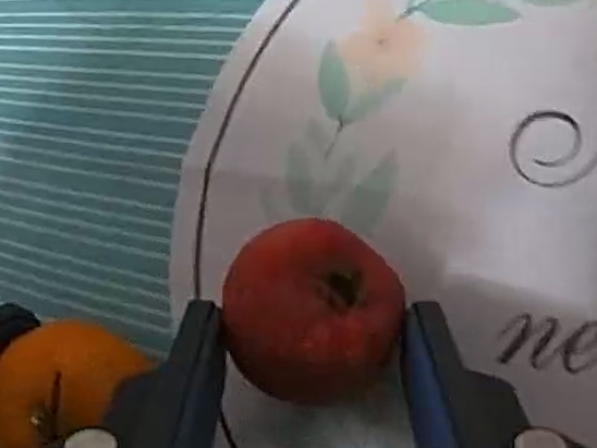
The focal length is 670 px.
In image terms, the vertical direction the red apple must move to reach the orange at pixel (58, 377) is down.
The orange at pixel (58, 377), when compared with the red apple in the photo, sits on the left.
